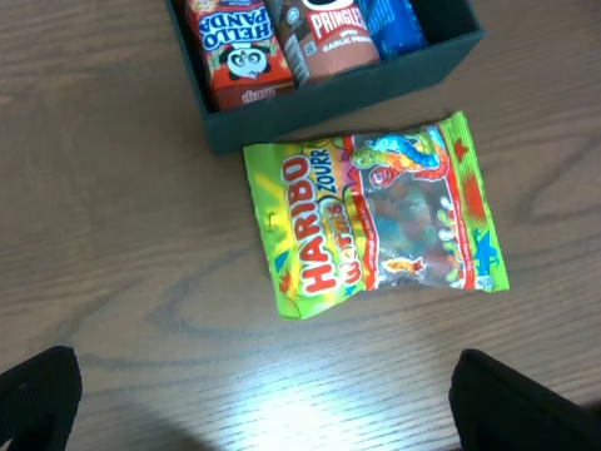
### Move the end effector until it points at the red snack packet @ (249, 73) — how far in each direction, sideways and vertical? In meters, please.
Roughly 0.010 meters left and 0.042 meters up.

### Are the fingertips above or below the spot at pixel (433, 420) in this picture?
The fingertips appear above the spot at pixel (433, 420) in the picture.

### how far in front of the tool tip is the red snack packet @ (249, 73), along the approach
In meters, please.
0.245 meters in the pointing direction.

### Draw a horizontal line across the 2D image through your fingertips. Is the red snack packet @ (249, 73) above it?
Yes.

